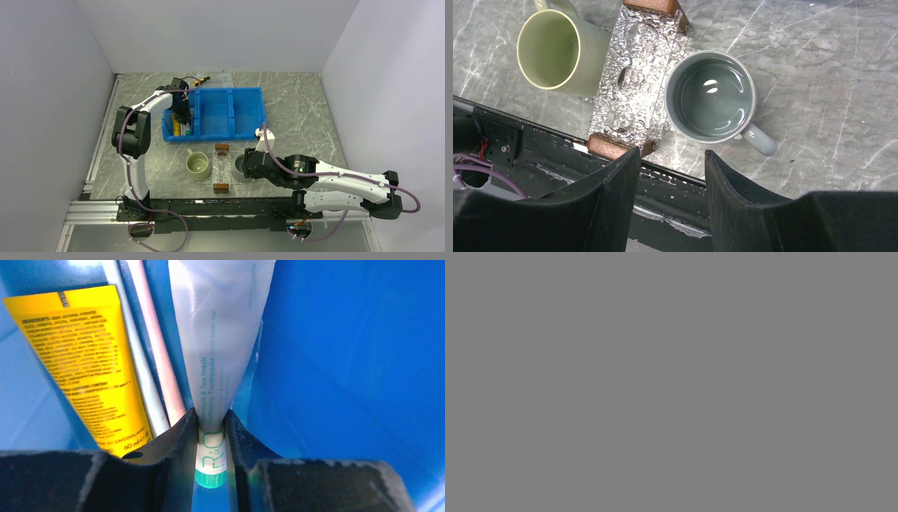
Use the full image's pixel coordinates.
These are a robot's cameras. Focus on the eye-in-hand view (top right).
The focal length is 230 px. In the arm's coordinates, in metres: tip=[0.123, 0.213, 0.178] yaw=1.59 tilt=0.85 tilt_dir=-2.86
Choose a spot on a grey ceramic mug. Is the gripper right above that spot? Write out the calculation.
Grey ceramic mug: at (710, 97)
Spot straight below the gripper: (698, 138)
Offset right in the image ≈ 0.001 m
Offset up in the image ≈ 0.046 m
Image right, in the arm's axes = (cos(yaw), sin(yaw)) = (cos(1.59), sin(1.59)) = (-0.019, 1.000)
Image up, in the arm's axes = (-sin(yaw), cos(yaw)) = (-1.000, -0.019)
Move = offset right * image right + offset up * image up = 0.001 * (-0.019, 1.000) + 0.046 * (-1.000, -0.019) = (-0.046, 0.000) m
New position = tip + move = (0.123, 0.213) + (-0.046, 0.000) = (0.077, 0.213) m
Length of the move = sqrt((-0.046)^2 + 0.000^2) = 0.046 m
Lined up (within 0.02 m)? 0.046 >= 0.02, so no
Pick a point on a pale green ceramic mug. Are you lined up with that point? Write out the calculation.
Pale green ceramic mug: at (552, 50)
Spot straight below the gripper: (698, 138)
Offset right in the image ≈ -0.213 m
Offset up in the image ≈ 0.112 m
Image right, in the arm's axes = (cos(yaw), sin(yaw)) = (cos(1.59), sin(1.59)) = (-0.019, 1.000)
Image up, in the arm's axes = (-sin(yaw), cos(yaw)) = (-1.000, -0.019)
Move = offset right * image right + offset up * image up = -0.213 * (-0.019, 1.000) + 0.112 * (-1.000, -0.019) = (-0.108, -0.215) m
New position = tip + move = (0.123, 0.213) + (-0.108, -0.215) = (0.015, -0.002) m
Length of the move = sqrt((-0.108)^2 + (-0.215)^2) = 0.241 m
Lined up (within 0.02 m)? 0.241 >= 0.02, so no
